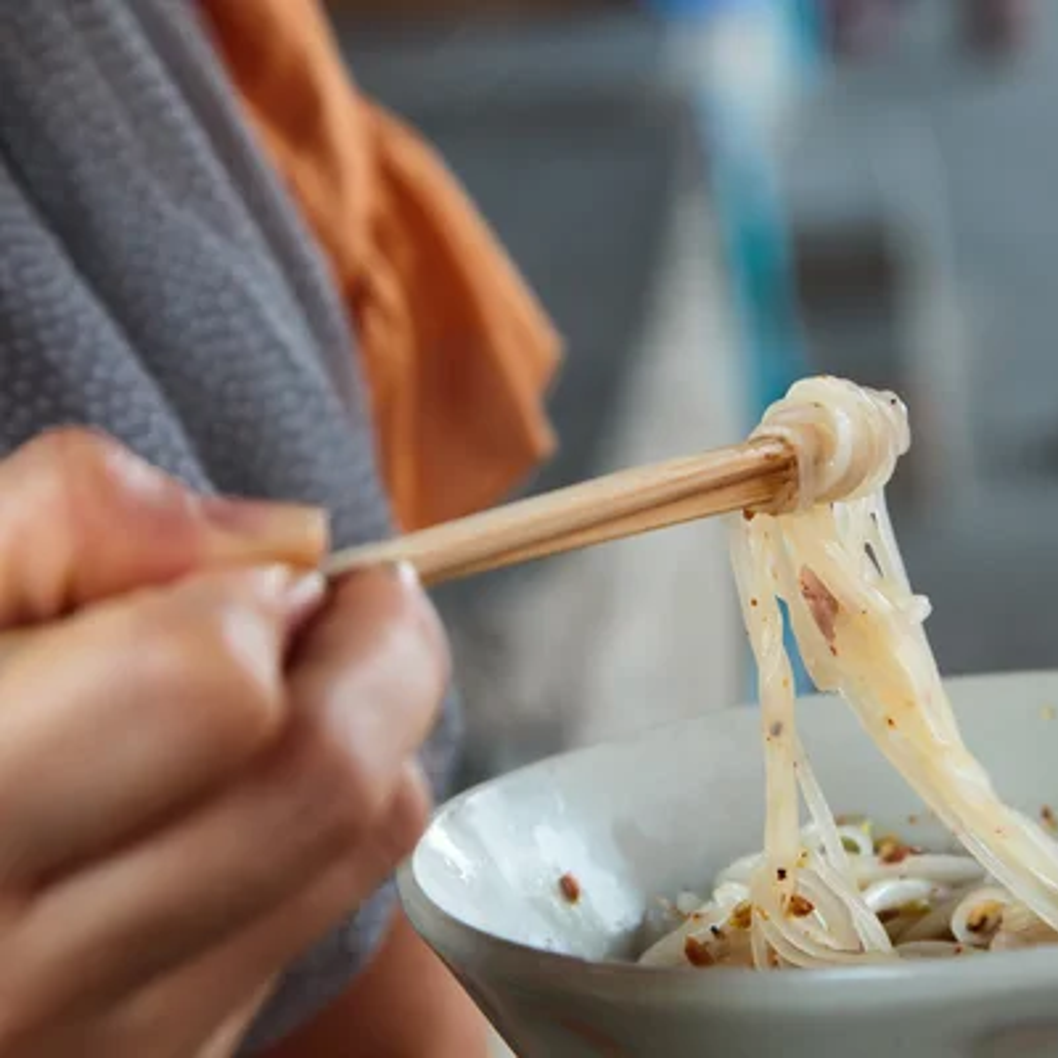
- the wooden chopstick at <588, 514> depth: 39 centimetres
